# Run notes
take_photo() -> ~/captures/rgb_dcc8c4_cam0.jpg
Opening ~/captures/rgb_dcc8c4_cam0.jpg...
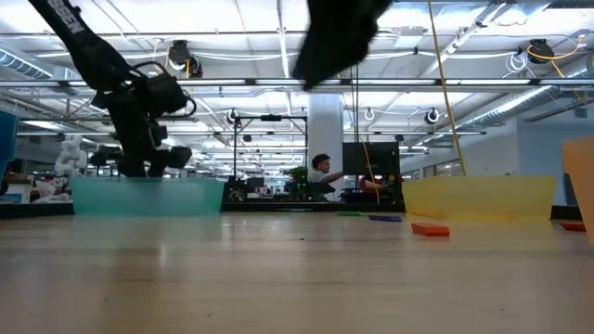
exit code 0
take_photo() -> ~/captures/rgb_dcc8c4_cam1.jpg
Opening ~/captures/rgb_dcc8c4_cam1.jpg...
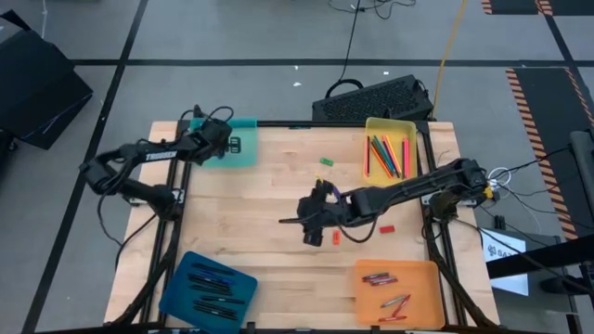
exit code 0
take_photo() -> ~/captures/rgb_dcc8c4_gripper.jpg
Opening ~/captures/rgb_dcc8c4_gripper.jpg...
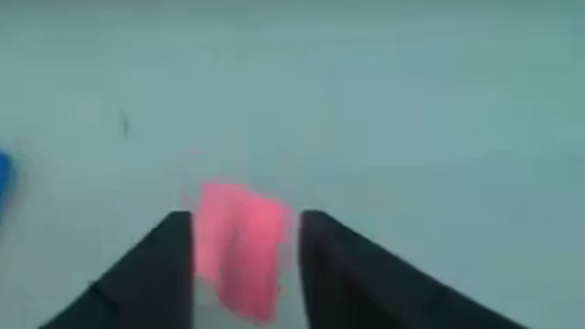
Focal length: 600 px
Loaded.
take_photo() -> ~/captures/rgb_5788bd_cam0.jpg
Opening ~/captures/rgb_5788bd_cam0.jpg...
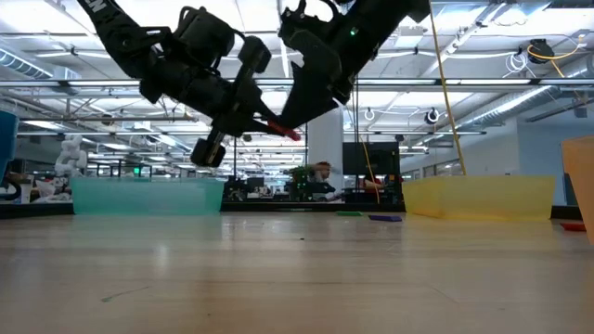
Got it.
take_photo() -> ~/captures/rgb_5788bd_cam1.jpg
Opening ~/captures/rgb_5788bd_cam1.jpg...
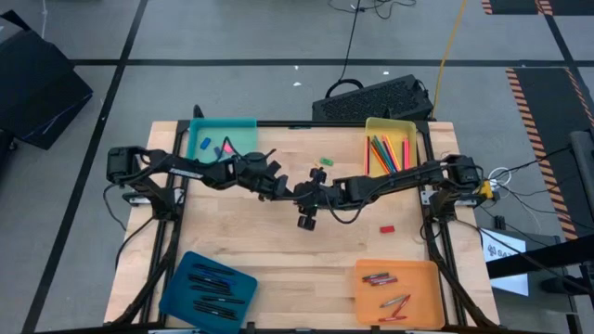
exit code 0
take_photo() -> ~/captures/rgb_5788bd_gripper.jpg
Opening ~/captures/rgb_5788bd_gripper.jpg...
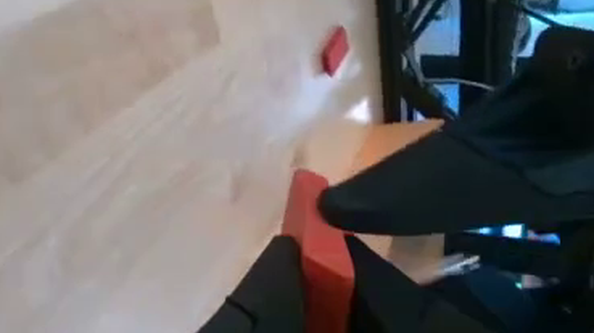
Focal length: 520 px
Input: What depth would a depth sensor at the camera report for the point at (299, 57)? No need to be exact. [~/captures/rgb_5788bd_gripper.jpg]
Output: 37 centimetres
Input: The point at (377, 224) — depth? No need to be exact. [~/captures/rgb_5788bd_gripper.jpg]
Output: 11 centimetres
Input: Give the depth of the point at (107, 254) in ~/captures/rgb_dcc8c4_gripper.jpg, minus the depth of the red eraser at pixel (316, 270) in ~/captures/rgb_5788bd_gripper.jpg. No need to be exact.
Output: 6 centimetres
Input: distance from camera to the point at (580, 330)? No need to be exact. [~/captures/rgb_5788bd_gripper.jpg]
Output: 15 centimetres
